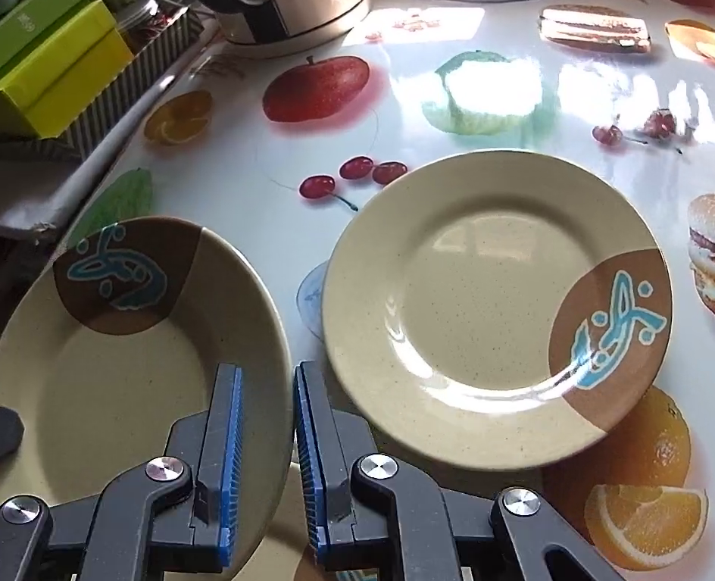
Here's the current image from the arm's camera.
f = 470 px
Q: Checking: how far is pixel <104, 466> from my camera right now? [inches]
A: 5.2 in
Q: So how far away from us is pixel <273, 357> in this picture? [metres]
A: 0.124 m
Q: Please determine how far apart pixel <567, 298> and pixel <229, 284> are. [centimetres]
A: 13.4 cm
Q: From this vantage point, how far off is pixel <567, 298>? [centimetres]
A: 18.1 cm
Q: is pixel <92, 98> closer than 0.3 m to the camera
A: No
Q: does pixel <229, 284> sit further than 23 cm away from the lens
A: No
